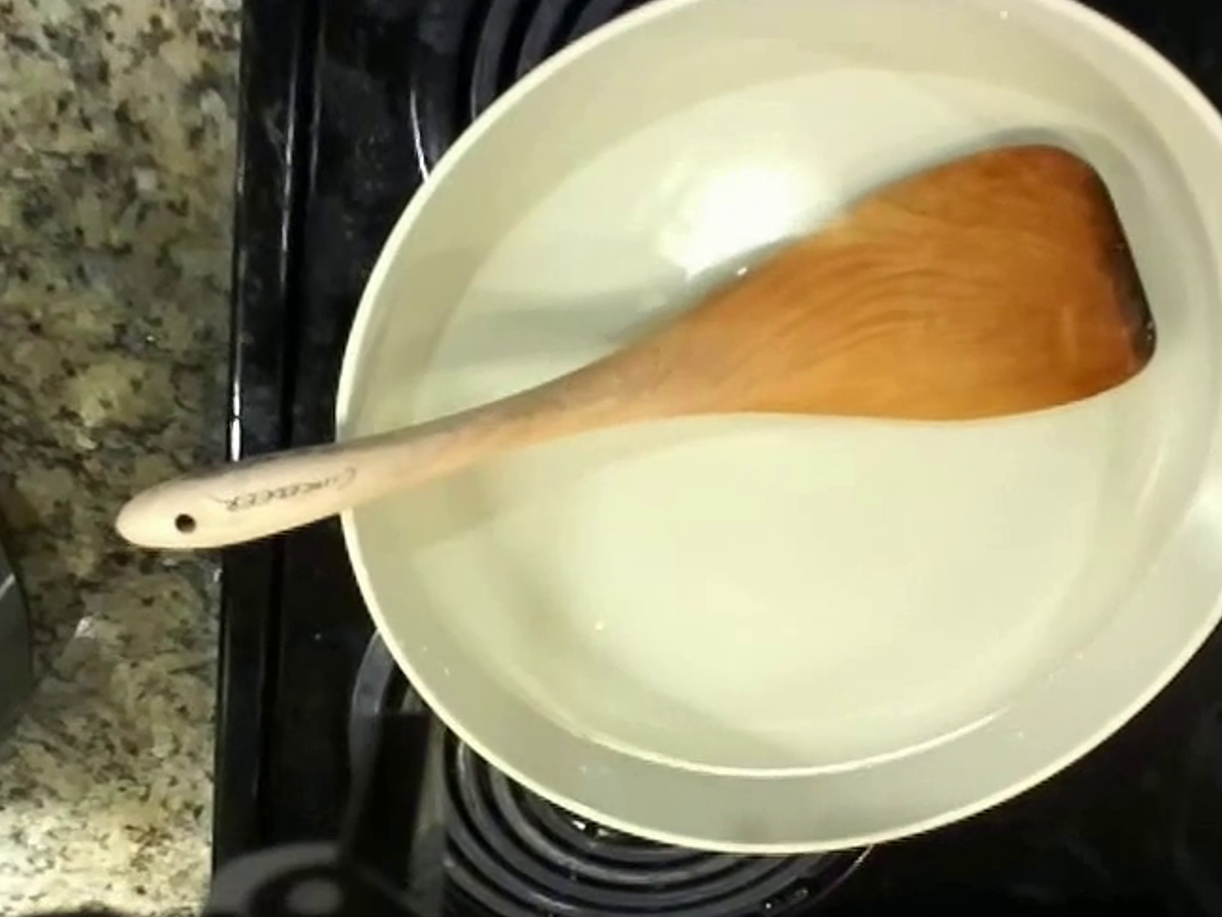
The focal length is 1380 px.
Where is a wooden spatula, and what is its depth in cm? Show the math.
Location: (944, 311)
Opposite edges: (131, 501), (1126, 252)
Apparent span = sqrt((1126 - 131)^2 + (501 - 252)^2) = 1026 px
True span: about 30.5 cm
Distance = focal length * true span / apparent span = 1380 * 30.5 / 1026 = 41.0 cm
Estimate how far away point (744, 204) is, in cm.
42.2
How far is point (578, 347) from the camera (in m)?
0.445
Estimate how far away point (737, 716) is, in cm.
50.8
